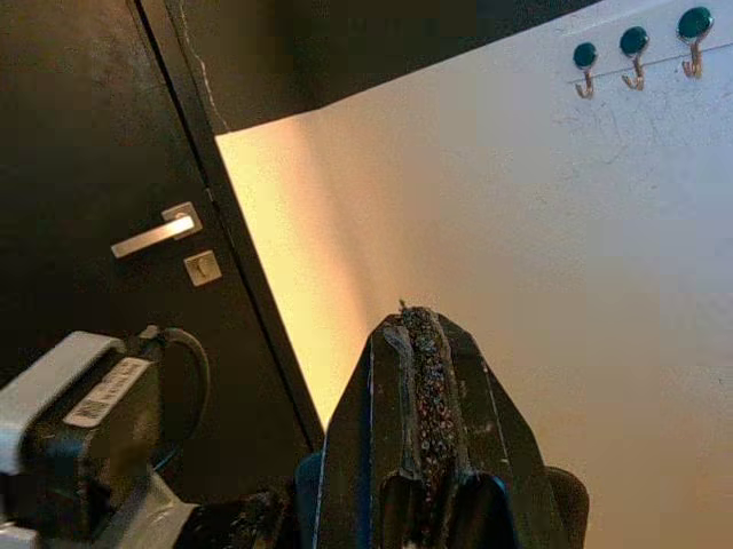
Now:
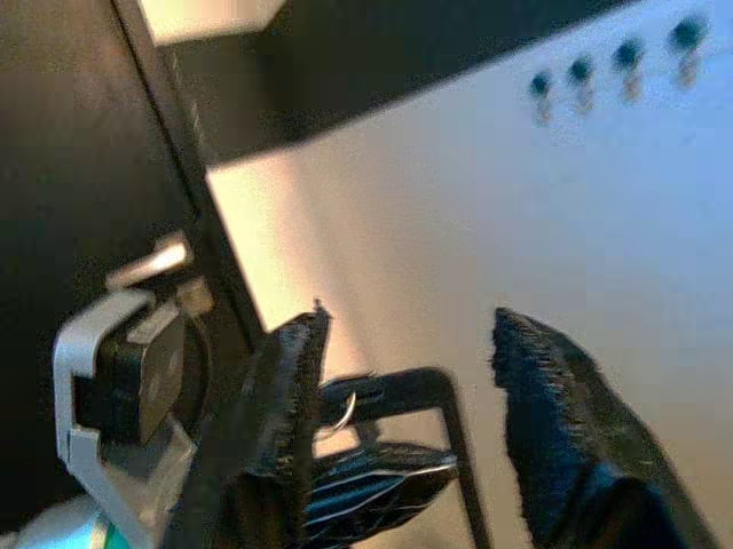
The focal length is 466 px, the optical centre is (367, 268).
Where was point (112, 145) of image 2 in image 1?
[118, 108]
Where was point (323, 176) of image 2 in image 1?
[339, 146]
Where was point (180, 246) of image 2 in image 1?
[188, 217]
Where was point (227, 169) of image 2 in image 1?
[238, 138]
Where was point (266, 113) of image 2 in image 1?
[280, 77]
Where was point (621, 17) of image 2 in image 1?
out of view
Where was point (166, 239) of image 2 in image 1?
[173, 211]
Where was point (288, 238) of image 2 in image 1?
[300, 210]
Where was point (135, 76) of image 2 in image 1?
[142, 32]
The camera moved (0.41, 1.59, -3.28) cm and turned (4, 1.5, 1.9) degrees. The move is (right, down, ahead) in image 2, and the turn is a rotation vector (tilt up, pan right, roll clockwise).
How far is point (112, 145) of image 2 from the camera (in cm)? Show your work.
Match in image 1: (118, 108)
Lens distortion: small
With the camera's turn undone = (118, 108) rotated by (-4, -1.5, -1.9) degrees = (103, 150)
Disparity in x = 103 - 112 = -9 px, too small to triangulate
Depth by eye ≈ 73.1 cm
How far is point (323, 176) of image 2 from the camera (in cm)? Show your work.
Match in image 1: (339, 146)
Lens distortion: small
With the camera's turn undone = (339, 146) rotated by (-4, -1.5, -1.9) degrees = (324, 181)
Disparity in y = 181 - 176 = 5 px, too small to triangulate
Depth by eye ≈ 82.9 cm
